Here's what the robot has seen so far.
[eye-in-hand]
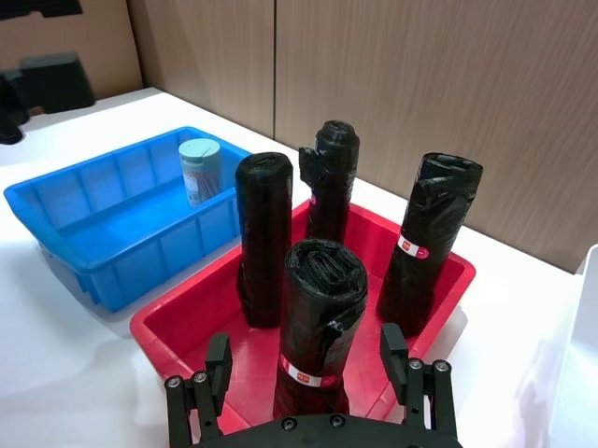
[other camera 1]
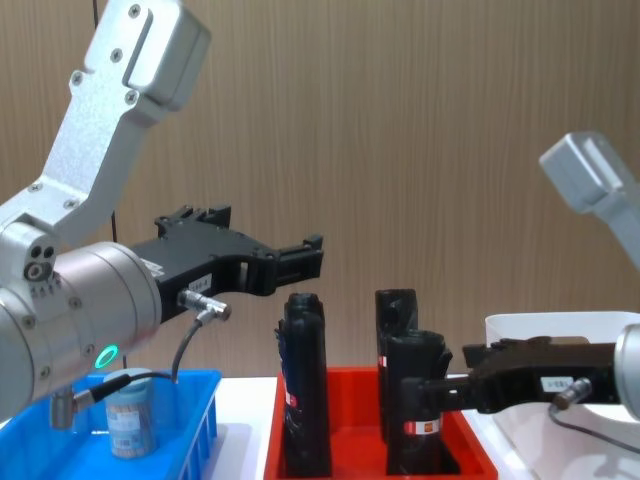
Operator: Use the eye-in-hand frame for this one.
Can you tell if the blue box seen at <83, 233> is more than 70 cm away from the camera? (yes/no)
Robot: no
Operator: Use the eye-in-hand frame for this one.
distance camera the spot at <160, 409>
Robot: 28.4 cm
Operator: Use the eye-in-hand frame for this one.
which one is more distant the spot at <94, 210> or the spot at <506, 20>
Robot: the spot at <94, 210>
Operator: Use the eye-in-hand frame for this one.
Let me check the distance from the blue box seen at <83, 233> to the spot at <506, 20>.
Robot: 50.8 cm
